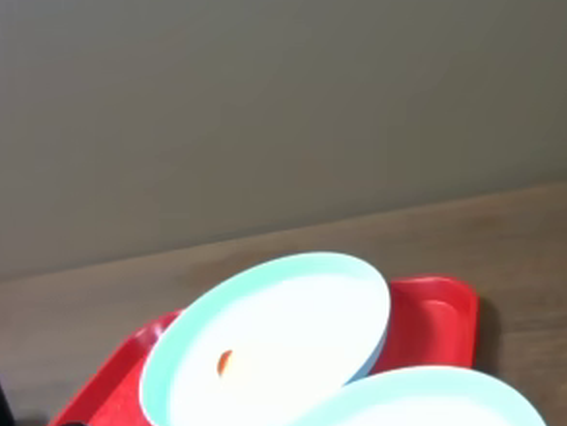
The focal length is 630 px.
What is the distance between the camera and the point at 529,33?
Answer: approx. 53.5 cm
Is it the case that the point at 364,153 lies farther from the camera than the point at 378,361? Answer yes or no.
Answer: yes
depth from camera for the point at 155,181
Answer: approx. 73.2 cm
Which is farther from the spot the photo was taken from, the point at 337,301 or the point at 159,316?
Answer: the point at 159,316
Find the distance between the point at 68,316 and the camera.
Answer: approx. 68.5 cm
